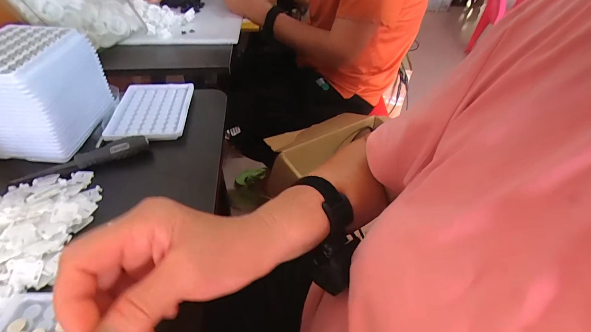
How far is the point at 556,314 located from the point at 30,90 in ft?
1.44

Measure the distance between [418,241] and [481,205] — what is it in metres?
0.05

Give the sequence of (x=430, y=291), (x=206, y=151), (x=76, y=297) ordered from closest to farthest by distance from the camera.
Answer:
(x=76, y=297)
(x=430, y=291)
(x=206, y=151)

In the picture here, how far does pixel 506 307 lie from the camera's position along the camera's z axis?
15.2cm

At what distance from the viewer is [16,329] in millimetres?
224

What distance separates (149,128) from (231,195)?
0.89 meters

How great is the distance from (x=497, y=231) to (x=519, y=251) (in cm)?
1.5

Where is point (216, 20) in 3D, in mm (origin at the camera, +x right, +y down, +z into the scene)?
(-177, -327, 680)

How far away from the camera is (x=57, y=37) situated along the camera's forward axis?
0.35 meters

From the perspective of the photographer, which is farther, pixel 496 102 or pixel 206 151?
pixel 206 151

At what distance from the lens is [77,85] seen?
0.38m

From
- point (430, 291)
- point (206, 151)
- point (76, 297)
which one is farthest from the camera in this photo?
point (206, 151)

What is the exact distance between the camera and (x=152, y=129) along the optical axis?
0.40 m

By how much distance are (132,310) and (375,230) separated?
18.2 cm

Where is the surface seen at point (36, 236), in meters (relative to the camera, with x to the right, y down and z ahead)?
(-0.233, 0.064, 0.274)

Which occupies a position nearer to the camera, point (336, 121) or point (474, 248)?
point (474, 248)

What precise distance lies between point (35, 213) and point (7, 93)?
124 millimetres

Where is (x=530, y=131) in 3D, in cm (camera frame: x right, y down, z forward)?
(13.3, -2.0, 17.2)

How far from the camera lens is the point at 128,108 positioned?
0.43 m

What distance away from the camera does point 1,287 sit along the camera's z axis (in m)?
0.25

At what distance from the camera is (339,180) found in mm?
311

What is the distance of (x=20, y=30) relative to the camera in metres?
0.36

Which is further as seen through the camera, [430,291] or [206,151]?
[206,151]
